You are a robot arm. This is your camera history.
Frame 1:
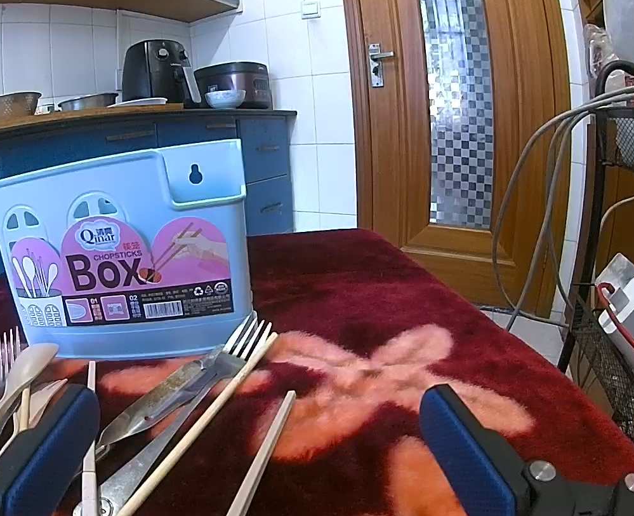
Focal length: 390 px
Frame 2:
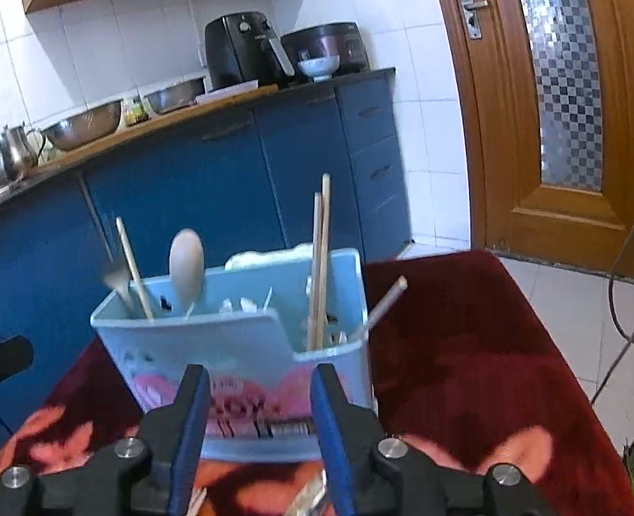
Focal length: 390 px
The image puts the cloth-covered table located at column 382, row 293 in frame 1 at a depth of 0.35 m.
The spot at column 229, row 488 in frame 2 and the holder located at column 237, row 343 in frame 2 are 0.13 m apart.
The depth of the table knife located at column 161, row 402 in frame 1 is 0.19 m.
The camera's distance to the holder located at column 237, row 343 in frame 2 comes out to 0.23 m.
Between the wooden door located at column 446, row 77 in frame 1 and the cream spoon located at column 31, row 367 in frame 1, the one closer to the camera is the cream spoon.
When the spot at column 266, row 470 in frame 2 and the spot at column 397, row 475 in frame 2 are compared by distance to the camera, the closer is the spot at column 397, row 475 in frame 2.
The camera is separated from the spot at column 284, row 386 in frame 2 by 0.24 m.
